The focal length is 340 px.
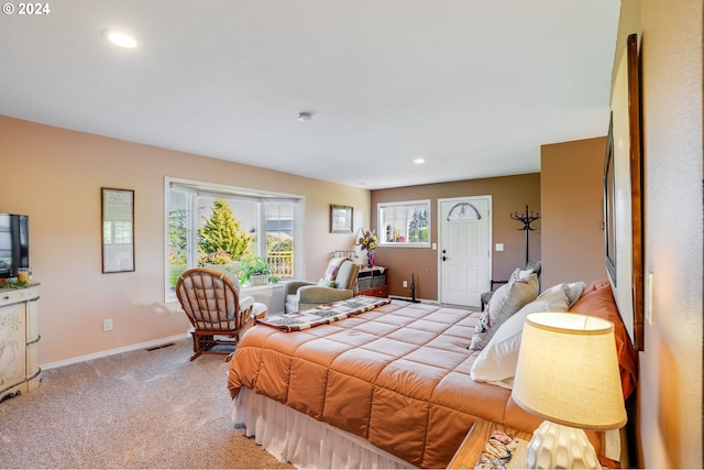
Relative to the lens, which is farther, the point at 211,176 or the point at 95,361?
the point at 211,176

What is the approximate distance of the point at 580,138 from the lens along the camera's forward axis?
12.1 ft

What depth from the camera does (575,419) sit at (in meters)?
0.82

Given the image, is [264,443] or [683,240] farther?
[264,443]

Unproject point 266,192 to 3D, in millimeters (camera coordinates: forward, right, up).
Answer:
(5297, -1342, 675)

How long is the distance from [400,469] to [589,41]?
98.0 inches

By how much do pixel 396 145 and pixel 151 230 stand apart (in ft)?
10.1

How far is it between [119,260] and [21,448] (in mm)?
2029

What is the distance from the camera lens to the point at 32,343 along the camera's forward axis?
9.39 ft

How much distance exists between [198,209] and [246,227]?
0.85m

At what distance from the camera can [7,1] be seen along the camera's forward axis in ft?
5.27

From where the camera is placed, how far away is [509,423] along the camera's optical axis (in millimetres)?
1323

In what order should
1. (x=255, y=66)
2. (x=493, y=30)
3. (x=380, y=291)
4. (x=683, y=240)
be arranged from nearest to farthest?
(x=683, y=240)
(x=493, y=30)
(x=255, y=66)
(x=380, y=291)

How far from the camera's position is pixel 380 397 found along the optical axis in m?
1.63

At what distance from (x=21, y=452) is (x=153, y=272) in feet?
7.21

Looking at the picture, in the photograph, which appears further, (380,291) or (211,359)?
(380,291)

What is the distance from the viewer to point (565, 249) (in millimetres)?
3725

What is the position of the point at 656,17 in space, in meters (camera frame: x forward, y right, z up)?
(0.72, 0.65, 0.46)

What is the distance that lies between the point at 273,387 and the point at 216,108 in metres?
2.26

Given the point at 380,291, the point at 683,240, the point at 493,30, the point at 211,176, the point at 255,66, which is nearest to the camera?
the point at 683,240

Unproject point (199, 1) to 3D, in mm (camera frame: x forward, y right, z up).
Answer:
(1578, -714, 1094)

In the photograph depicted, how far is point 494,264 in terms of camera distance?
237 inches

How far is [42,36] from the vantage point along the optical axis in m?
1.84
